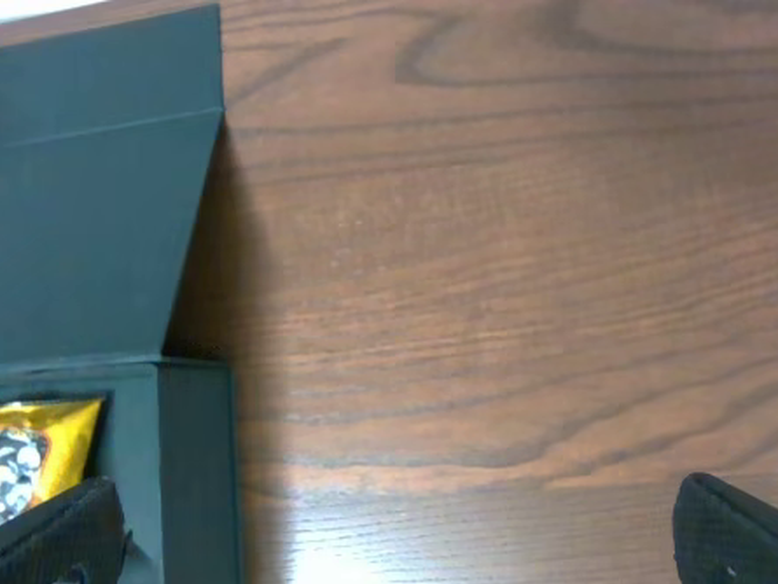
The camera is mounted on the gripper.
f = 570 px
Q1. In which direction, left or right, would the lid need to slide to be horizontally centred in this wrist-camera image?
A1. right

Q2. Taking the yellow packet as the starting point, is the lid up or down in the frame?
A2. up

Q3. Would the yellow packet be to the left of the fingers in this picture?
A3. yes

